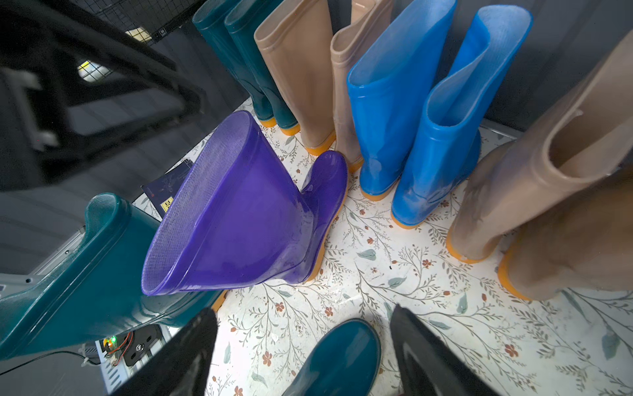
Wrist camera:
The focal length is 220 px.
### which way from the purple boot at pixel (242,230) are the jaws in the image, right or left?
right

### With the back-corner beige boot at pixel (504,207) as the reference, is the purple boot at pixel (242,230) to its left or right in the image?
left

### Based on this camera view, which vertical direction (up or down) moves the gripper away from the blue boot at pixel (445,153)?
down

